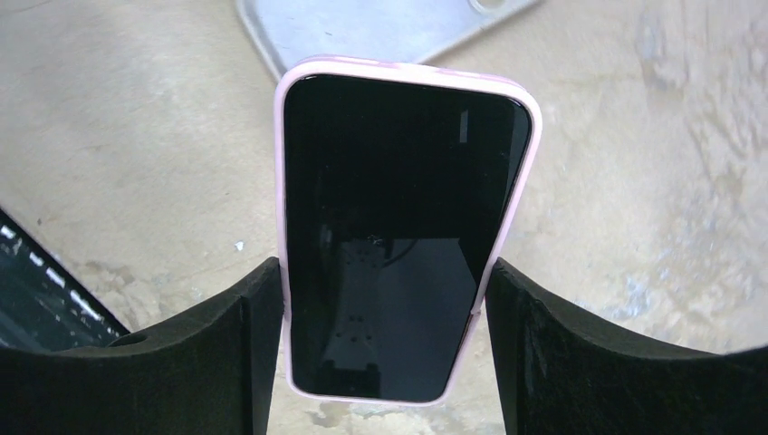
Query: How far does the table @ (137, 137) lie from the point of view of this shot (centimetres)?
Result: 21.7 centimetres, roughly.
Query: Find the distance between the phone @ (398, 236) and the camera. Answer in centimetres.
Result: Roughly 12.4 centimetres.
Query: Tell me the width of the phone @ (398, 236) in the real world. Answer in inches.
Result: About 2.8 inches, judging by the image.
